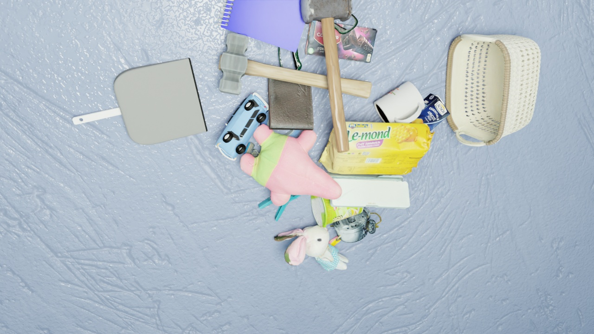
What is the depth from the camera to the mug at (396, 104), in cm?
97.6
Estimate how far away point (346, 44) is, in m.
0.922
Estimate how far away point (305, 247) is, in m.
1.021
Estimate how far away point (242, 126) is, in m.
0.890
